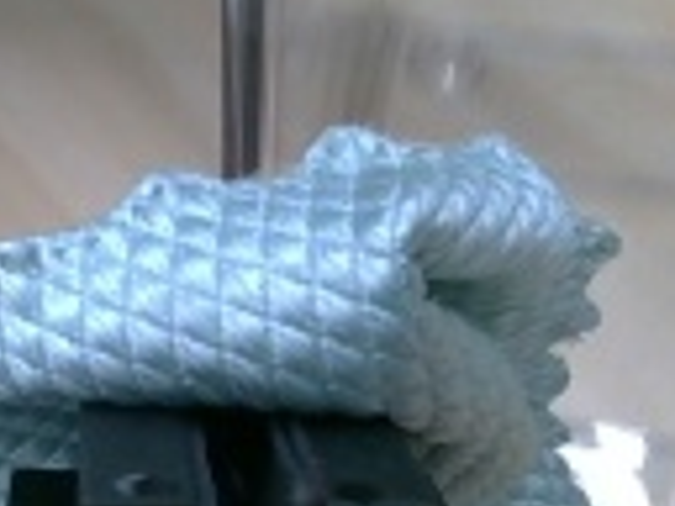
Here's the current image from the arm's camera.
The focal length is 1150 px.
Which of these is closer to the viewer: the cloth at (x=297, y=281) or the spot at pixel (x=166, y=2)?
Answer:
The cloth at (x=297, y=281)
Which of these is closer to the viewer: the spot at pixel (x=76, y=382) or the spot at pixel (x=466, y=76)?
Answer:
The spot at pixel (x=76, y=382)
Estimate the camera's range to the spot at pixel (x=355, y=97). (in m)
Answer:
0.251 metres
